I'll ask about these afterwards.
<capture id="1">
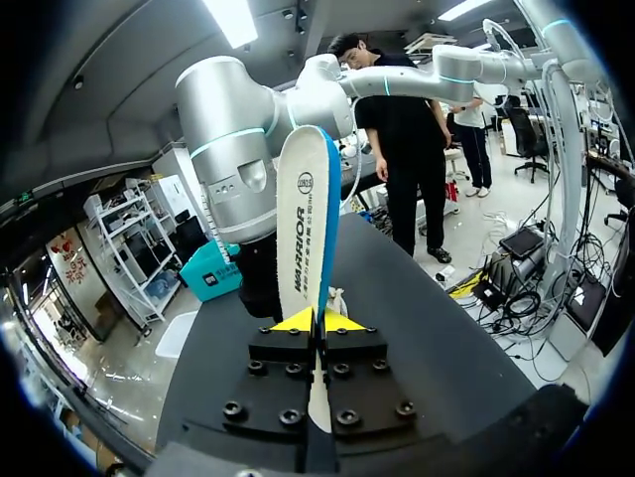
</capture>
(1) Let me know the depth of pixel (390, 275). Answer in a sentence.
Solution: The camera is separated from pixel (390, 275) by 45.0 cm.
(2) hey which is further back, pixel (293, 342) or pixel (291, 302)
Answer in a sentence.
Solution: In this photo, of pixel (293, 342) and pixel (291, 302), the more distant one is pixel (291, 302).
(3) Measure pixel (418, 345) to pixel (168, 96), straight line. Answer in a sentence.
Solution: Pixel (418, 345) and pixel (168, 96) sit about 421.3 cm from each other.
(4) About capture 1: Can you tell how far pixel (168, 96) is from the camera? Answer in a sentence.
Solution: The estimated depth of pixel (168, 96) from the camera is 226.8 cm.
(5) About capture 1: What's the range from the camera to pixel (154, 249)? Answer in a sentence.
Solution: Pixel (154, 249) appears at a camera distance of 258.3 cm.
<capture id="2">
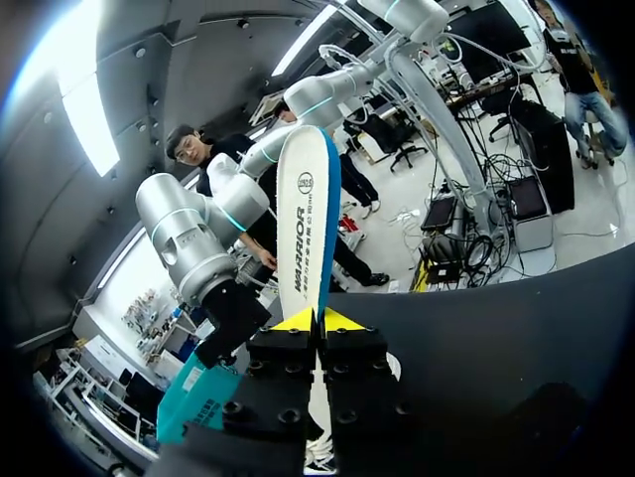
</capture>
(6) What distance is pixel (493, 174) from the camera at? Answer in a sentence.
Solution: Pixel (493, 174) appears at a camera distance of 140.5 cm.
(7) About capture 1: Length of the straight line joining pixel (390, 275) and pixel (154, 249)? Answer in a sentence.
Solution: Pixel (390, 275) and pixel (154, 249) sit about 351.9 cm from each other.
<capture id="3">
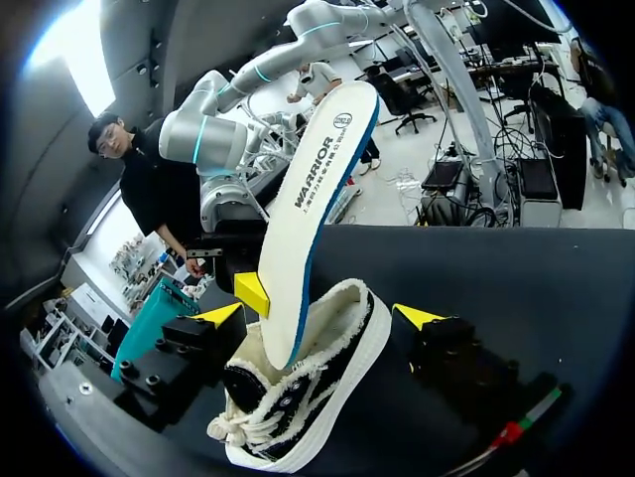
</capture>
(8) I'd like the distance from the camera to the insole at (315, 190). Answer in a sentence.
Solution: As far as I can tell, the insole at (315, 190) is 11.9 cm from the camera.
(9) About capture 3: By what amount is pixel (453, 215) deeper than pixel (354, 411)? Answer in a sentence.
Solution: The depth of pixel (453, 215) minus the depth of pixel (354, 411) comes out to 77.1 cm.
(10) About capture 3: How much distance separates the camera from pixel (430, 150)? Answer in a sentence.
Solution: Looking through the camera, pixel (430, 150) is about 192.0 cm away.
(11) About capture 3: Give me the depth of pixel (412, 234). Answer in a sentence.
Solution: Seen from the camera, pixel (412, 234) lies at a depth of 27.2 cm.
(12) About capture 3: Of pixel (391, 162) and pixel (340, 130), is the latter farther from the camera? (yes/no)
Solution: no
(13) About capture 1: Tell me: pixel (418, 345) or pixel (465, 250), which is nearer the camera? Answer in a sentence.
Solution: In the depth comparison of pixel (418, 345) and pixel (465, 250), the closer one is pixel (418, 345).
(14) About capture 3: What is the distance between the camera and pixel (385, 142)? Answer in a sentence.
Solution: Pixel (385, 142) is at a depth of 277.9 cm.
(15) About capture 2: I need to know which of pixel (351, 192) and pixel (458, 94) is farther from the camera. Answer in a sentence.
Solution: Of pixel (351, 192) and pixel (458, 94), the more distant from the viewpoint is pixel (351, 192).
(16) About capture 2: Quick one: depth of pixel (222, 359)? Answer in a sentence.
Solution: The range from the camera to pixel (222, 359) is 19.4 cm.
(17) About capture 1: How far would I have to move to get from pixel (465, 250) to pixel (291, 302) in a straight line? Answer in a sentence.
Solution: In the real scene, pixel (465, 250) and pixel (291, 302) are separated by 170.4 cm, point to point.
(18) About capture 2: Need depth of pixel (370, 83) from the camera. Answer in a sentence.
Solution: The camera sees pixel (370, 83) at a depth of 67.5 cm.
